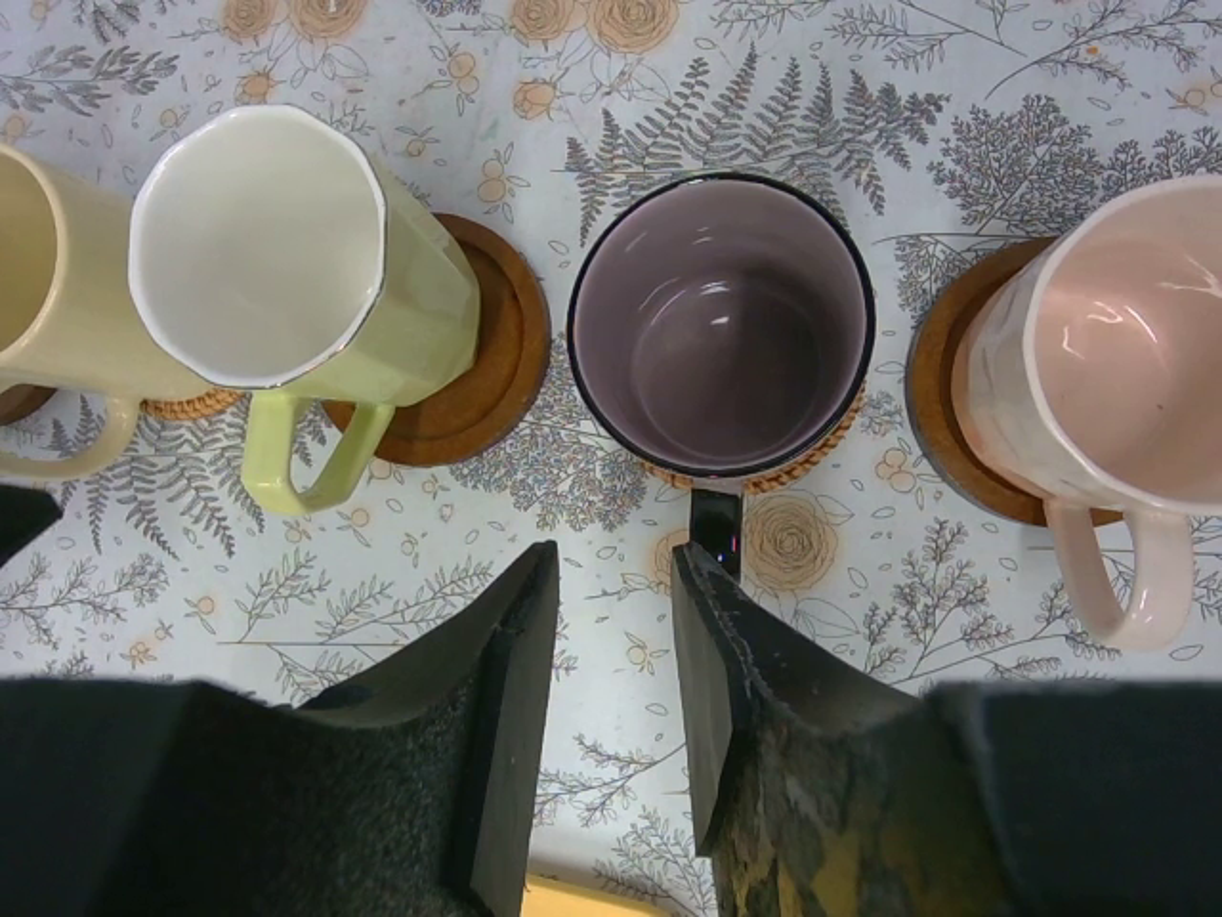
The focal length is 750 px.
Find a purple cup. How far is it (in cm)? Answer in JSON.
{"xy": [722, 304], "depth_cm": 29.7}
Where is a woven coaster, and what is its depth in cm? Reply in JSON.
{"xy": [210, 405], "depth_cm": 34.2}
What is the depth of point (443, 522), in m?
0.326
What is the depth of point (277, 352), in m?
0.248
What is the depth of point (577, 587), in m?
0.315
